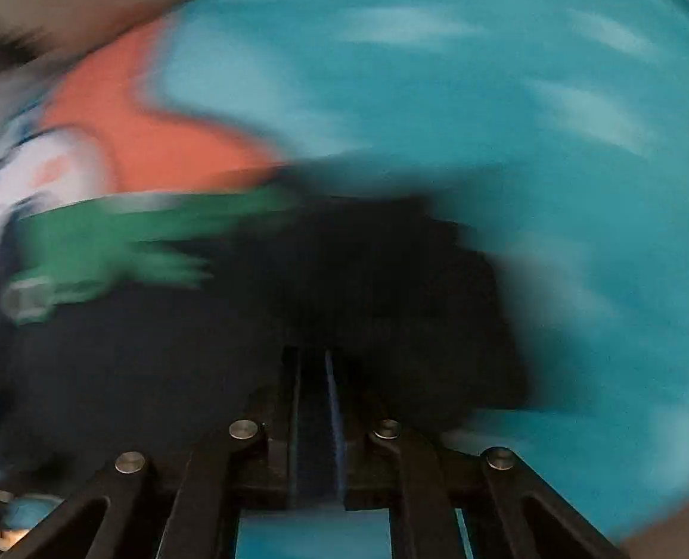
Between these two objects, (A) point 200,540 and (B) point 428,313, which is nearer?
(A) point 200,540

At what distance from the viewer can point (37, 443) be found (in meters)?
0.14

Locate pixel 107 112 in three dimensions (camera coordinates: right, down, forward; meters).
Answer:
(-0.171, -0.121, 0.207)

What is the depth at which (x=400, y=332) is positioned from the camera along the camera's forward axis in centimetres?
13.4

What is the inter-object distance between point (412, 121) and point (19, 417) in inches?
11.07

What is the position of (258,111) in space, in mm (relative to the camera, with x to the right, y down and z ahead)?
(-46, -93, 184)

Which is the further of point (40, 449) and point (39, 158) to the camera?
point (39, 158)

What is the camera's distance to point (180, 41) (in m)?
0.21

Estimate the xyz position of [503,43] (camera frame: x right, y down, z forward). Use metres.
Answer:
(0.099, -0.138, 0.171)

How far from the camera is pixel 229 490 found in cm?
6.2

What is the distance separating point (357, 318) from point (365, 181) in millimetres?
65

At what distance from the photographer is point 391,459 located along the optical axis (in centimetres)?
7.4

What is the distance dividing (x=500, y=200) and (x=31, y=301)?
0.856ft

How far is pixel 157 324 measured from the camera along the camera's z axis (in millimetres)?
147

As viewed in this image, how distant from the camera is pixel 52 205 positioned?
7.75 inches

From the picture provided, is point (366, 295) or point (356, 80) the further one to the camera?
point (356, 80)

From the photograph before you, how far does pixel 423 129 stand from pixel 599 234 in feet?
0.32

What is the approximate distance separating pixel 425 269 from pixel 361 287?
0.083ft

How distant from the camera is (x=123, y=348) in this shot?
0.15 meters

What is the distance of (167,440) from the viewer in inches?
5.35

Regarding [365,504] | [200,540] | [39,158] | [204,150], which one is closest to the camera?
[200,540]

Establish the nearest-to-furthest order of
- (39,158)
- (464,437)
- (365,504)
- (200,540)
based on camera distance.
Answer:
(200,540), (365,504), (464,437), (39,158)

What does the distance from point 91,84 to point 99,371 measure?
0.790 ft
